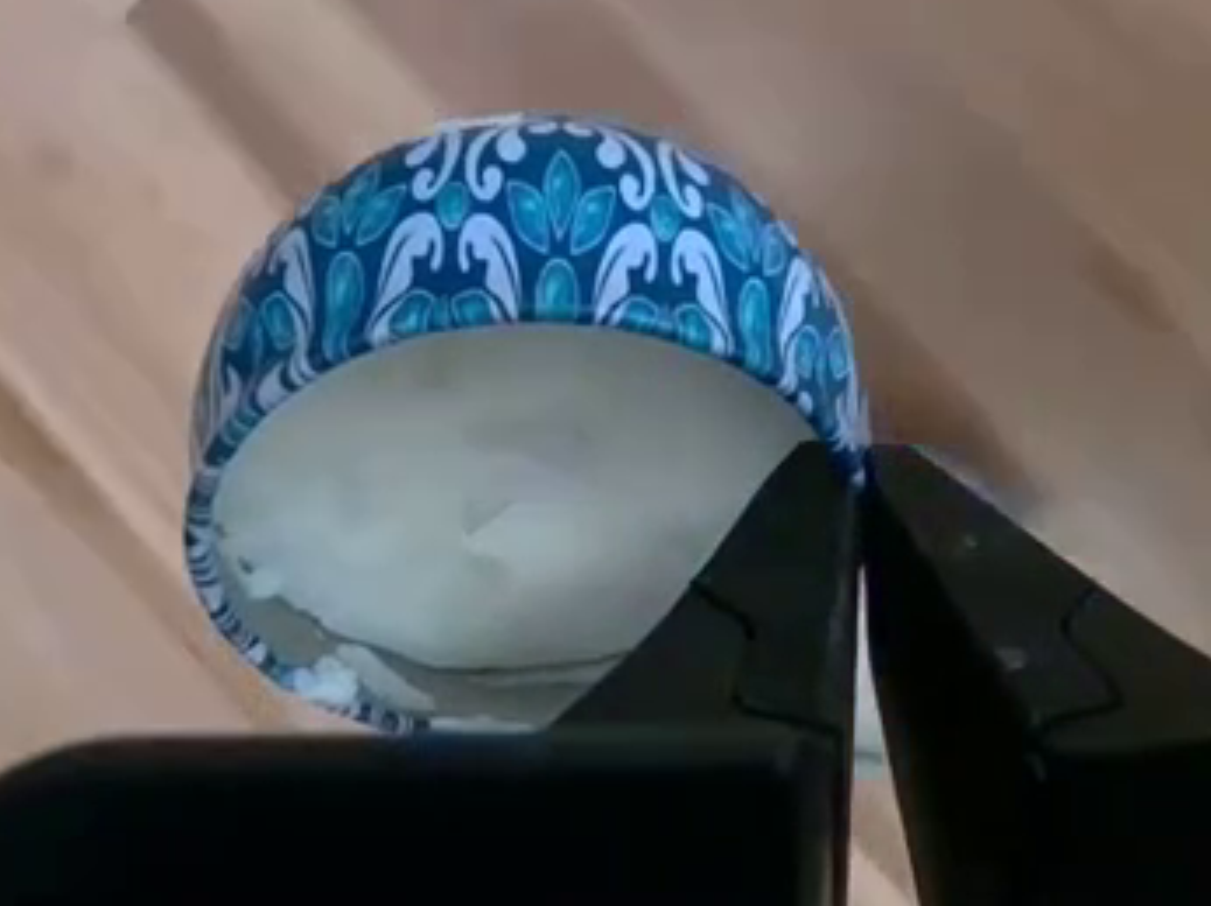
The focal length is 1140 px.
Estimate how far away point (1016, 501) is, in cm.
25.6
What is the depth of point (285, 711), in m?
0.288
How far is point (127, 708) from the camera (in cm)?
29.6
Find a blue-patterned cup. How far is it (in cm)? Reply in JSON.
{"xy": [537, 236], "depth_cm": 9.7}
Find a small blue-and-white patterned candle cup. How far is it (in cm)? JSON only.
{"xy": [526, 358], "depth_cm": 10.8}
